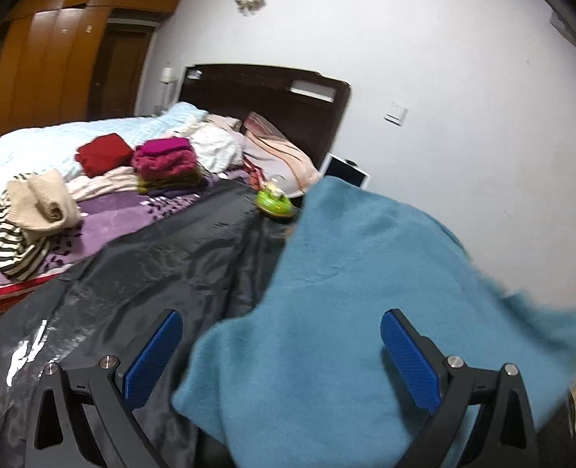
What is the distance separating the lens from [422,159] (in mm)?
899

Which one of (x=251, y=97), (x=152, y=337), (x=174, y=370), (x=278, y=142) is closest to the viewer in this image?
(x=152, y=337)

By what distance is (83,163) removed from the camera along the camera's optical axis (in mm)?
670

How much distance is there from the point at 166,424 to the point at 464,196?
1.138m

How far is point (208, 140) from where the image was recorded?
1179mm

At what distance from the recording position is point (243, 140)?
1306mm

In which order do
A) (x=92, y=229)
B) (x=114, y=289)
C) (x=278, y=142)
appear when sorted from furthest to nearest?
1. (x=278, y=142)
2. (x=92, y=229)
3. (x=114, y=289)

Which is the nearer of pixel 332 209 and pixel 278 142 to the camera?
pixel 332 209

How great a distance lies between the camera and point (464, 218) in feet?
2.719

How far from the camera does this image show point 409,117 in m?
0.884

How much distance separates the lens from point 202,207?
398 mm

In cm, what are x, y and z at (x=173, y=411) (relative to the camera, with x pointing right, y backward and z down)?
(-8.5, -12.6, 13.2)

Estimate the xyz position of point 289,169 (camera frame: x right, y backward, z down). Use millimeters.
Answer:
(6, -1044, -289)

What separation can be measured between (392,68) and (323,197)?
106.5cm

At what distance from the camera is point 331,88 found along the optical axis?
1042 millimetres

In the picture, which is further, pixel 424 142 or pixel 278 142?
pixel 278 142

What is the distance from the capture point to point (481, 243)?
0.792 metres

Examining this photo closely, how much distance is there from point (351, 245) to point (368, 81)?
1111 mm

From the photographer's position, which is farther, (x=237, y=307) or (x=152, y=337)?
(x=237, y=307)

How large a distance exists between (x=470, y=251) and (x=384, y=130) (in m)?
0.675

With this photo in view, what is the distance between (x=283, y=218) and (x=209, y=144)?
94.9 cm

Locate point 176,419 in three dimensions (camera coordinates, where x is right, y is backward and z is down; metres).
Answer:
(-0.082, -0.121, 0.136)

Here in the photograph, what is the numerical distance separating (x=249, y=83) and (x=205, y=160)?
0.693m
